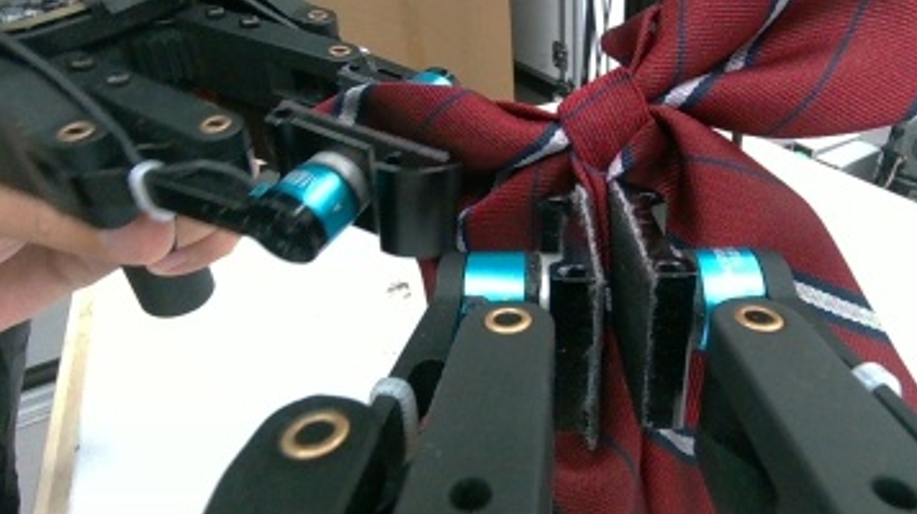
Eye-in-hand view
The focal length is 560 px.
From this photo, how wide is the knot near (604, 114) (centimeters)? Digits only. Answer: 1.7
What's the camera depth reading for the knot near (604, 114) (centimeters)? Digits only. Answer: 10.4
